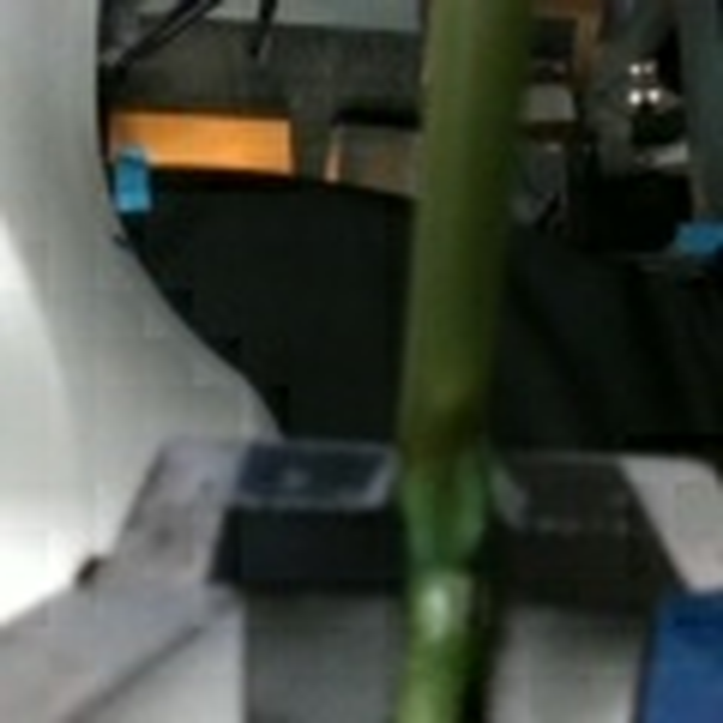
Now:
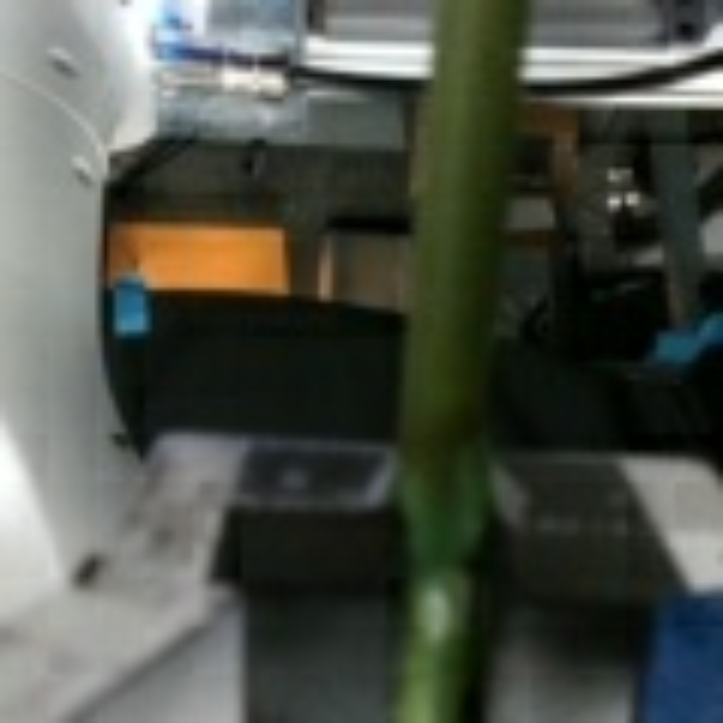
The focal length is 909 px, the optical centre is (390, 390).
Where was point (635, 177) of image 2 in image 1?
[659, 71]
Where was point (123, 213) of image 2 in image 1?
[123, 98]
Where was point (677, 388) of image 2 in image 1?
[696, 281]
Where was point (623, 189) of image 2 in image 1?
[645, 85]
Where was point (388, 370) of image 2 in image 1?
[398, 255]
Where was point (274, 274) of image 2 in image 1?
[280, 168]
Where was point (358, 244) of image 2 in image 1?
[367, 138]
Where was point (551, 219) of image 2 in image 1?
[569, 111]
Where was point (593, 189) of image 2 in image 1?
[614, 82]
